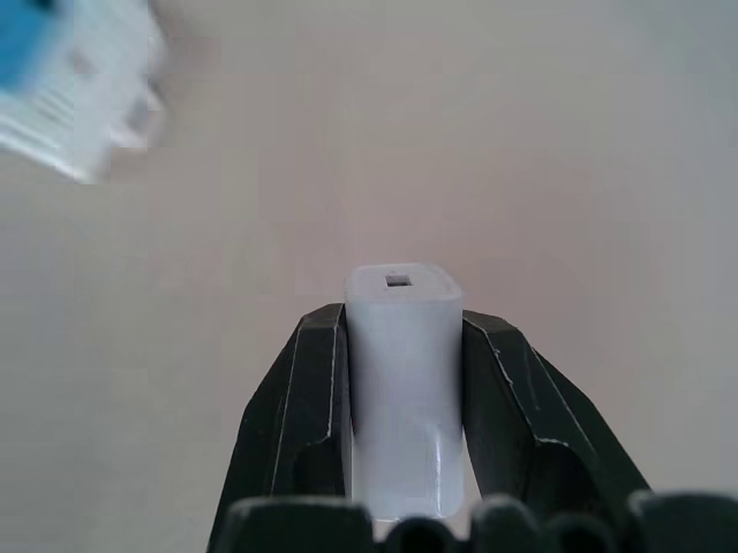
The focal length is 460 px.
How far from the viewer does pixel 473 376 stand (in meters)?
0.082

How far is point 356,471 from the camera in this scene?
0.091 metres

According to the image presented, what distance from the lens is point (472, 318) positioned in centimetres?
8.9

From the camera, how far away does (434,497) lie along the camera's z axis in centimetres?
9.0

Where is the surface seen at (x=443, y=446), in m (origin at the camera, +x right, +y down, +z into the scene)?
(0.016, 0.033, 0.088)

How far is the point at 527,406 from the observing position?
64mm

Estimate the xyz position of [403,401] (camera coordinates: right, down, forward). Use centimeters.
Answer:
(0.8, 2.4, 8.5)

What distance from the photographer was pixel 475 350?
0.267ft

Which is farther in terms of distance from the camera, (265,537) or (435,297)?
(435,297)

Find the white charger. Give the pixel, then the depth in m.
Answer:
(403, 380), 0.084 m

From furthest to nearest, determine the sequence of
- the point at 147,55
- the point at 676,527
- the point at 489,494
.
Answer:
the point at 147,55
the point at 489,494
the point at 676,527

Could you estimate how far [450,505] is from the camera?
9.2 centimetres

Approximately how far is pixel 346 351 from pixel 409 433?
2.0cm

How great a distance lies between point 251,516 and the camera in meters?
0.052

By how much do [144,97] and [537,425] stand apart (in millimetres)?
166

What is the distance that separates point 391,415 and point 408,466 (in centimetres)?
1.2

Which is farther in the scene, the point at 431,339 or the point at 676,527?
the point at 431,339
